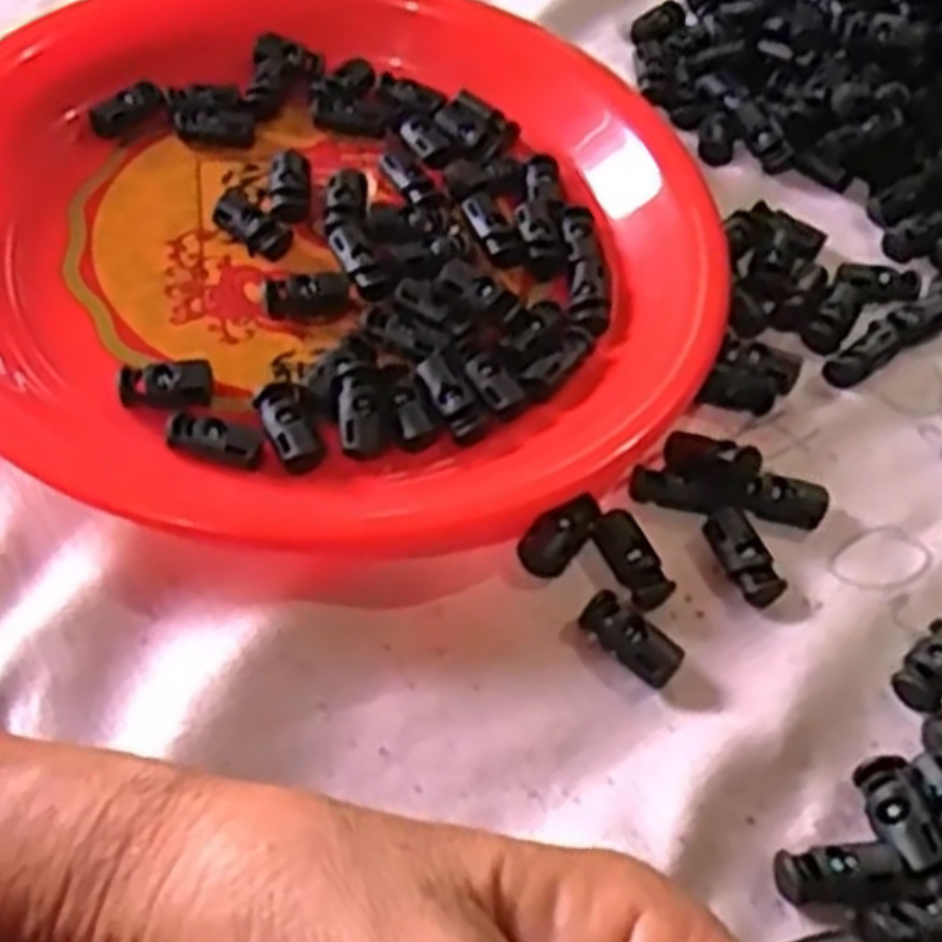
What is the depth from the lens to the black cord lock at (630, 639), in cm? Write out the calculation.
Edge pixels: (588, 601), (673, 676)
Actual size across the view: about 3.0 cm
Apparent size = sqrt((673 - 588)^2 + (676 - 601)^2) = 113 px
Focal length: about 1230 px
Depth = focal length * actual size / apparent size = 1230 * 3.0 / 113 = 32.7 cm
